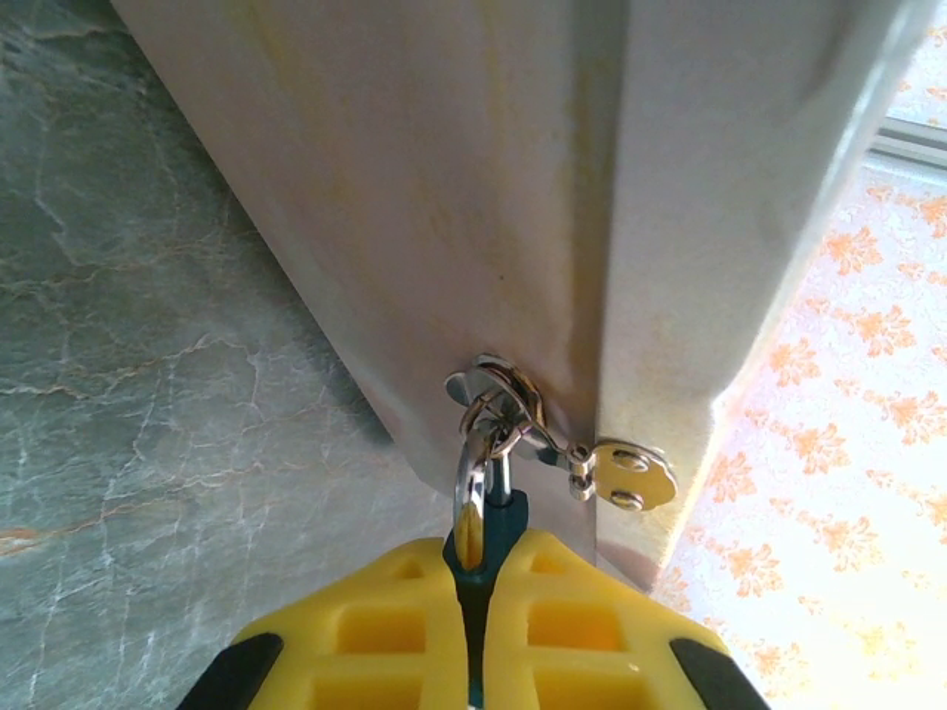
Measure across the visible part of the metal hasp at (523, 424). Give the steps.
True size ≈ 3.6 cm
Opposite edges: (447, 379), (659, 505)
Size in pixels = √((659 - 447)² + (505 - 379)²) = 247 px
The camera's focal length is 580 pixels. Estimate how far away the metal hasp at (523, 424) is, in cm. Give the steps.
Distance = focal length × true size / size in pixels = 580 × 3.6 / 247 = 8.5 cm
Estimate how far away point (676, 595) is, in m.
0.615
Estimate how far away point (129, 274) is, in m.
0.102
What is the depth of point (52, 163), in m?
0.085
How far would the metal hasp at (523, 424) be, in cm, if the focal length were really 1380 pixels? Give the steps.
Distance = focal length × true size / size in pixels = 1380 × 3.6 / 247 = 20.1 cm
